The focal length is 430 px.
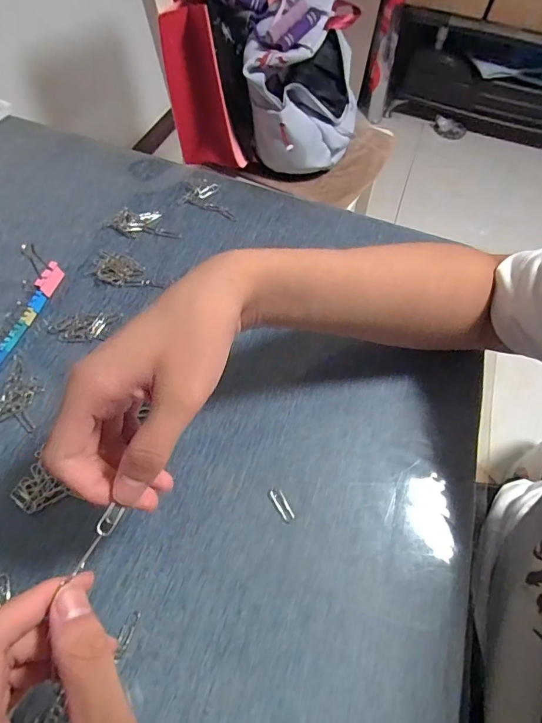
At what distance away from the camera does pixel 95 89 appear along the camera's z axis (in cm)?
154.3

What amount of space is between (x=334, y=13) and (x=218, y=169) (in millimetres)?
394

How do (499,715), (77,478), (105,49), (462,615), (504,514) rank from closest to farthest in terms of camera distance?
1. (77,478)
2. (462,615)
3. (499,715)
4. (504,514)
5. (105,49)

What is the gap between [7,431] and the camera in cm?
34.0

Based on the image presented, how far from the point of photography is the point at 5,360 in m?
0.373

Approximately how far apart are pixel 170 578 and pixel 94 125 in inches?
71.07

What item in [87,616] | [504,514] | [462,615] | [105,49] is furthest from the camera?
[105,49]

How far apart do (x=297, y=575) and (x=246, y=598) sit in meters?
0.038

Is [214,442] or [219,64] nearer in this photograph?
[214,442]

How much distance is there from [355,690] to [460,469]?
17.7 centimetres

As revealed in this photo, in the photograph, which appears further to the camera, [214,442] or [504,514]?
[504,514]

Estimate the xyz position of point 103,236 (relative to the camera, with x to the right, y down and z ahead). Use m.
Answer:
(-0.182, -0.136, 0.472)

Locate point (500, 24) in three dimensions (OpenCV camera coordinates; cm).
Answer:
(99.7, -146.4, 188.4)

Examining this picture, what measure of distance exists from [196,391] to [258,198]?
366 millimetres

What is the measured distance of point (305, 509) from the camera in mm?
326

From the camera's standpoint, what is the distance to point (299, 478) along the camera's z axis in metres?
0.339

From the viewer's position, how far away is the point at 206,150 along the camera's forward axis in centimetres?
100.9

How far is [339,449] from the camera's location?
35.5cm

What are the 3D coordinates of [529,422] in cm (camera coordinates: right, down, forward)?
(71.1, 16.7, 119.2)

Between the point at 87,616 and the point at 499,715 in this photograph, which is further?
the point at 499,715

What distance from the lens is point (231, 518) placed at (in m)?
0.319

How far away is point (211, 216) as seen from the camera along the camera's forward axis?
49.9 centimetres

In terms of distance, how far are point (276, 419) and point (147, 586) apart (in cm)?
15.3
